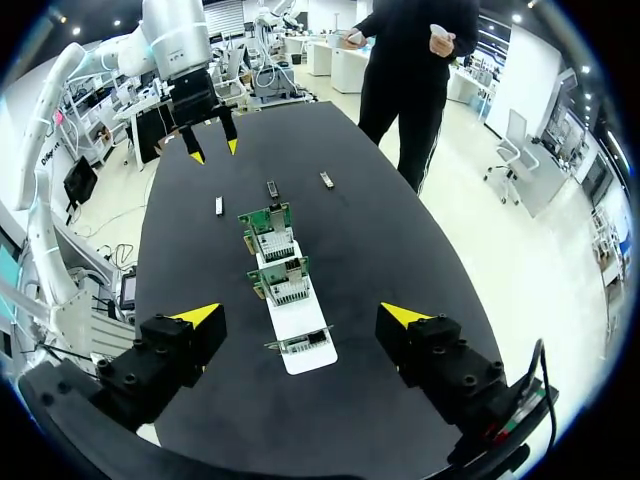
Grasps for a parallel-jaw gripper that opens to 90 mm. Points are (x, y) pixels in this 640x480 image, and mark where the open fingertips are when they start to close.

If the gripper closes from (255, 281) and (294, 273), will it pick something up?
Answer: No

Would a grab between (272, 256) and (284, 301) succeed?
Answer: Yes

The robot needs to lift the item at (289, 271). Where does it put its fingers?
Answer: [[247, 283], [315, 269]]

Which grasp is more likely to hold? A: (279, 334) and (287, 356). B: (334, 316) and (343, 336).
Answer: A

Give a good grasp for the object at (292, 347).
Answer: [[294, 330], [302, 351]]

